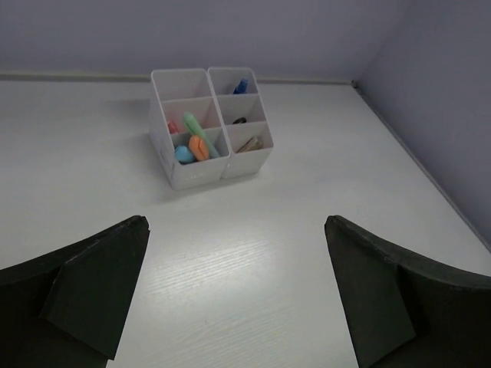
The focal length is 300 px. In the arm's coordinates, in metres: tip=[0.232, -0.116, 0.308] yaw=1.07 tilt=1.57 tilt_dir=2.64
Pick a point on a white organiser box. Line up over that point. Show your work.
White organiser box: pixel (195, 91)
Where the gripper would land: (169, 346)
Error right in the picture ≈ -0.028 m, after correcting for the viewing angle (in raw pixels, the point is right of the landing spot)
Error up in the picture ≈ 0.389 m
Picture right, in the arm's axes = (cos(yaw), sin(yaw)) = (cos(1.07), sin(1.07)) = (0.480, 0.877)
Picture up, in the arm's axes = (-sin(yaw), cos(yaw)) = (-0.877, 0.480)
Move = error right × picture right + error up × picture up = -0.028 × (0.480, 0.877) + 0.389 × (-0.877, 0.480) = (-0.355, 0.162) m
New position = tip + move = (0.232, -0.116) + (-0.355, 0.162) = (-0.123, 0.046) m
Distance to move = √((-0.355)² + 0.162²) = 0.390 m
Lined up to begin with (within 0.02 m)? 0.390 ≥ 0.02, so no
